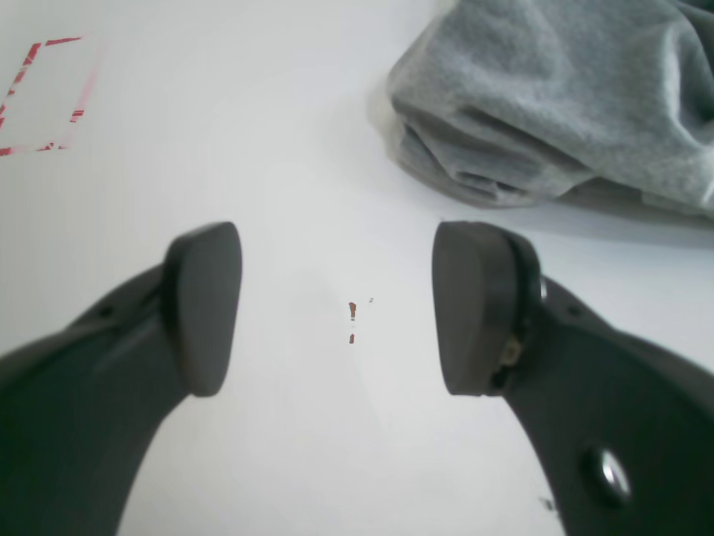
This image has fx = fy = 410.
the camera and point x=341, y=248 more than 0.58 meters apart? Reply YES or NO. NO.
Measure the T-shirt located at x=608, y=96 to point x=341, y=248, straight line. Approximately 0.162 meters.
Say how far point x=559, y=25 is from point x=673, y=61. Approximately 0.059 meters.
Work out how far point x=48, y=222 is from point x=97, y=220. Approximately 0.037 meters.
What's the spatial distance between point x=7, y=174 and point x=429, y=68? Approximately 0.324 meters.
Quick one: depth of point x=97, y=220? Approximately 0.270 meters.
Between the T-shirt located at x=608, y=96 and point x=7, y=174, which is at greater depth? Point x=7, y=174.
